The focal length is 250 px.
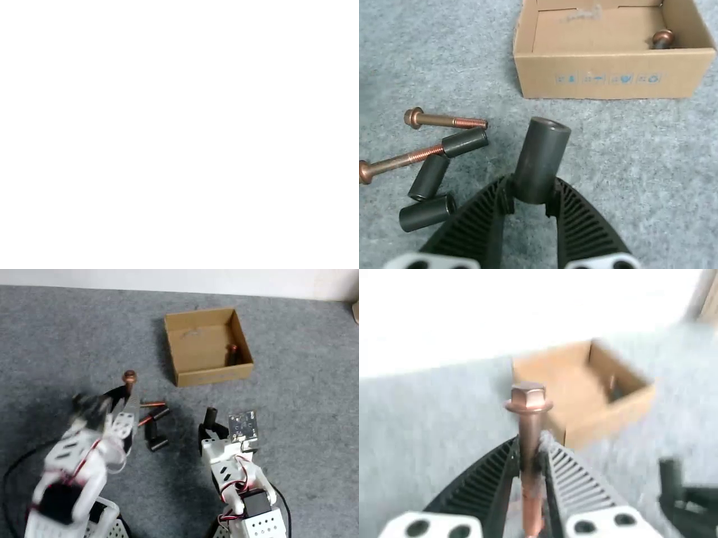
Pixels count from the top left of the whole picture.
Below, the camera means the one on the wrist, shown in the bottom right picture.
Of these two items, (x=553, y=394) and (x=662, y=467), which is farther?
(x=553, y=394)

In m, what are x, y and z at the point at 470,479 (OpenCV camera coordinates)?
(-0.027, 0.030, 0.098)

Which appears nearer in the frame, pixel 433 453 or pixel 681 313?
pixel 433 453

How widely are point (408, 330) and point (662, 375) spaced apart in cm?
45.8

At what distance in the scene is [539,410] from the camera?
0.113m

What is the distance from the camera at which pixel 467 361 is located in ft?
1.668

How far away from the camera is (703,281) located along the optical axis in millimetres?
563

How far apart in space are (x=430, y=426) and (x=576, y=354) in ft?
0.879

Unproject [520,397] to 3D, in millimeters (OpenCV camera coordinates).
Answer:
(-8, -2, 113)

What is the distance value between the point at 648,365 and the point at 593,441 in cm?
22.6

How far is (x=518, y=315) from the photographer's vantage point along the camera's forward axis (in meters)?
0.491

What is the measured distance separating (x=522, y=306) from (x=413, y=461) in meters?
0.328

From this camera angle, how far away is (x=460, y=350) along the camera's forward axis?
0.497 meters

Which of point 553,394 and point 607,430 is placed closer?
point 607,430

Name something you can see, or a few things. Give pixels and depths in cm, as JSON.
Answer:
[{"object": "bolt", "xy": [527, 404], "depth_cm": 11.1}]

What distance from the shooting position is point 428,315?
0.442 meters

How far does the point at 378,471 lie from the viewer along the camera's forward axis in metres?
0.326

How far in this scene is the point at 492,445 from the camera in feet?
1.155
